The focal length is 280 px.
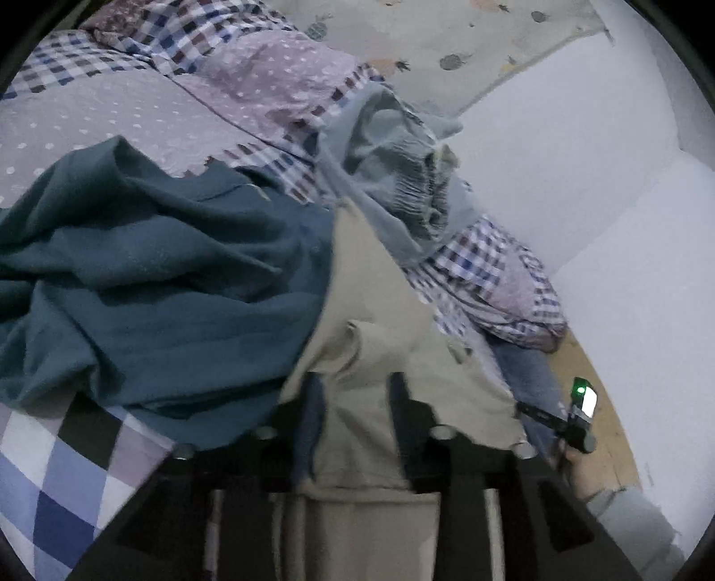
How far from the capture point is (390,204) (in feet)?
1.28

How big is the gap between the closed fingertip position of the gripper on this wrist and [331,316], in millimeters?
36

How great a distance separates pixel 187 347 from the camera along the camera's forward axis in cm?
9.3

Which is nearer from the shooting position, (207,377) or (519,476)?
(519,476)

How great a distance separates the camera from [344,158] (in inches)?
15.37

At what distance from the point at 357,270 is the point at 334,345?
0.06 m

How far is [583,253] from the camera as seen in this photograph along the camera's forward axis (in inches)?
46.93

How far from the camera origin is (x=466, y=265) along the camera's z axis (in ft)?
2.18

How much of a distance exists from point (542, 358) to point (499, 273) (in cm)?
55.9

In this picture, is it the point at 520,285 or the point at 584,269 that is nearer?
the point at 520,285

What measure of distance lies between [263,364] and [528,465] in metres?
0.11

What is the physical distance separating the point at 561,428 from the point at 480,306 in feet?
1.59

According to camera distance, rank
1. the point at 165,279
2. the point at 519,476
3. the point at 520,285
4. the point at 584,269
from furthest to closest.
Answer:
the point at 584,269, the point at 520,285, the point at 165,279, the point at 519,476

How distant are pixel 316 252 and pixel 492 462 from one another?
5.55 inches

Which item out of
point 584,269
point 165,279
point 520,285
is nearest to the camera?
point 165,279

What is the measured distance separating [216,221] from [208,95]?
1.322 feet

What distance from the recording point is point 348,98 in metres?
0.38

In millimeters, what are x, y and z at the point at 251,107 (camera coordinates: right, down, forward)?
(-168, -337, 345)

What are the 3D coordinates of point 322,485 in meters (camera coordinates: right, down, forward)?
(-0.016, 0.093, 0.125)

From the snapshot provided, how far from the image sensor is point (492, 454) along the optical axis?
0.235 feet

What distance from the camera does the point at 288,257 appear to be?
5.31 inches

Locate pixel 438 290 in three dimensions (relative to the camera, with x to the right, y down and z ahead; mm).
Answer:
(206, -47, 640)

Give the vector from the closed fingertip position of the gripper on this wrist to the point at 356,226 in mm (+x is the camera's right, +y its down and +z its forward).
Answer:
(4, -96, 66)

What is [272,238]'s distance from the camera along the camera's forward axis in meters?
0.13

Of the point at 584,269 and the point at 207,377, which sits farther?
the point at 584,269

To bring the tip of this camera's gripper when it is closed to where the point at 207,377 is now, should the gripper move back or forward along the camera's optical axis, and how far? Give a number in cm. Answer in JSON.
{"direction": "back", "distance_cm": 3.3}

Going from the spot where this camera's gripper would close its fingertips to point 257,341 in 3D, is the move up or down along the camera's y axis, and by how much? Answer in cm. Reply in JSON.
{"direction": "up", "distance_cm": 2.1}
